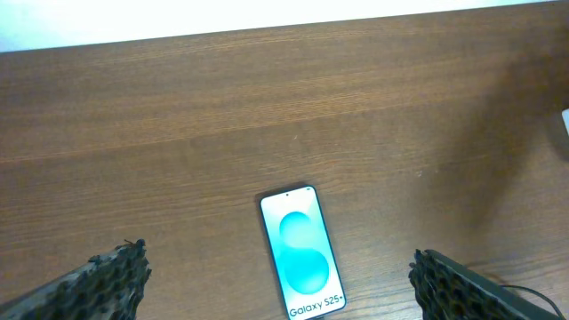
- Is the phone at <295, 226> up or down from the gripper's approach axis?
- Down
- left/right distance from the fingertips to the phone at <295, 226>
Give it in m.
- 0.013 metres right
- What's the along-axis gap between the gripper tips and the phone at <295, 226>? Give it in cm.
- Roughly 22.2 centimetres
